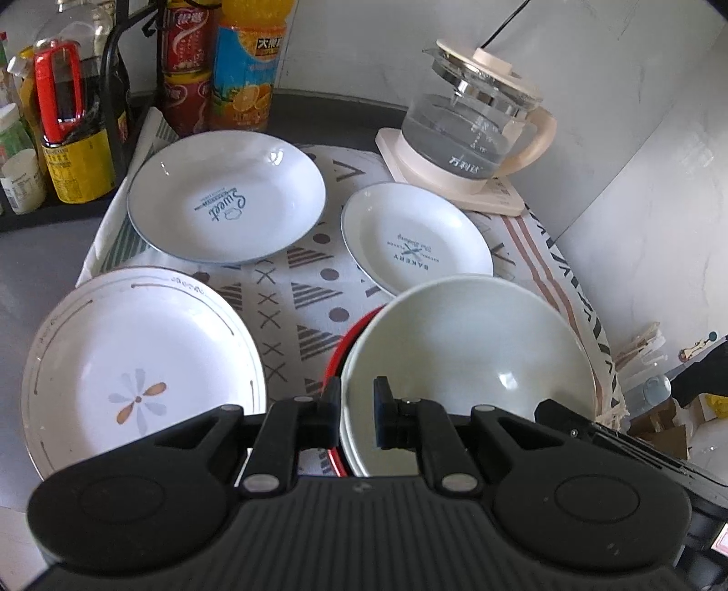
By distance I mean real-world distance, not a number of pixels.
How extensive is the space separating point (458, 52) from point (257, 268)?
326 millimetres

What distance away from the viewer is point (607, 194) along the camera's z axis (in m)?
0.791

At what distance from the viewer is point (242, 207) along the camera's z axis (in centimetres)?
32.7

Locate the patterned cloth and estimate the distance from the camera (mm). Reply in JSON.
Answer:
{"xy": [291, 296], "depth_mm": 290}

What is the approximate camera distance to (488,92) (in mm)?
300

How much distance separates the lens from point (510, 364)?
21.3cm

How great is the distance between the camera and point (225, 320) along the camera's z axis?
0.768ft

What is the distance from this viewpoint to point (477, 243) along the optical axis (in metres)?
0.367

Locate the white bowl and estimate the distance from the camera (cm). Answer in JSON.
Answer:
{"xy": [473, 346], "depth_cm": 21.6}

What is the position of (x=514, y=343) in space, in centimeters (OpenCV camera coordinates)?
(10.2, 2.7, 20.8)

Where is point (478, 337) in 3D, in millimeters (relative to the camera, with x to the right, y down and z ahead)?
(78, 22, 213)

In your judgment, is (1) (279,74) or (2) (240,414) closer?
(2) (240,414)

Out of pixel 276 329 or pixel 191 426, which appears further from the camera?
pixel 276 329

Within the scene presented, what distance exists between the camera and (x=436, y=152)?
0.374 meters

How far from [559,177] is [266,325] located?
2.703 feet

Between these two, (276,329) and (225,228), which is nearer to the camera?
(276,329)

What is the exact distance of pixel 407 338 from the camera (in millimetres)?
201

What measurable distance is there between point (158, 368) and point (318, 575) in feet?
0.763

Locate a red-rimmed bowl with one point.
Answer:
(348,337)

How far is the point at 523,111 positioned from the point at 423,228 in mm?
194
